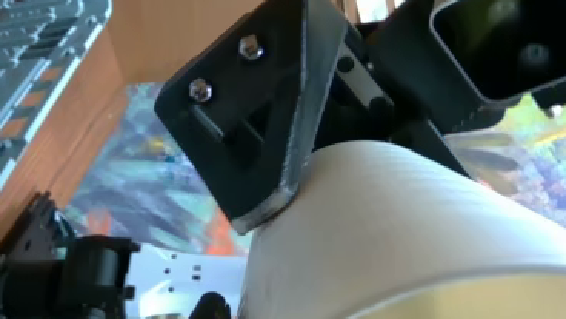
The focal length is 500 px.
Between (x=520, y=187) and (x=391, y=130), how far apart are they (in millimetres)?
919

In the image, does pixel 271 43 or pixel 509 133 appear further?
pixel 509 133

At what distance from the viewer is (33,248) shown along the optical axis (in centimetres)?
55.8

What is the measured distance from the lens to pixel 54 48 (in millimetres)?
564

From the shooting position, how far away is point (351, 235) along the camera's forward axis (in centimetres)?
8.2

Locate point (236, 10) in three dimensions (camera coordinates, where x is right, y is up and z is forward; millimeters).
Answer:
(-86, 269, 887)

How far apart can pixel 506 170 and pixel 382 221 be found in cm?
99.0

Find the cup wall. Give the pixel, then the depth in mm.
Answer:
[439,276], 66 mm

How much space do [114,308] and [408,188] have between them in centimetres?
43.0

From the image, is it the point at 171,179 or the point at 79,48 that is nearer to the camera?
the point at 79,48

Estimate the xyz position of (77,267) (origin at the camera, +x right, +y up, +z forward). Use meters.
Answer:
(-0.196, -0.103, 0.464)

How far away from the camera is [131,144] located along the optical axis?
40.39 inches

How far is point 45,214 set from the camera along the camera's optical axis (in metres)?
0.59

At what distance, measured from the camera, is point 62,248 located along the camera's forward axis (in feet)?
2.03

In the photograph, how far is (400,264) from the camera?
69 millimetres

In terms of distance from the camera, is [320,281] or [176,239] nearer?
[320,281]

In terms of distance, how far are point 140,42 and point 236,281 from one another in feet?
1.92

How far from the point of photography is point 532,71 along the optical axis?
172 millimetres
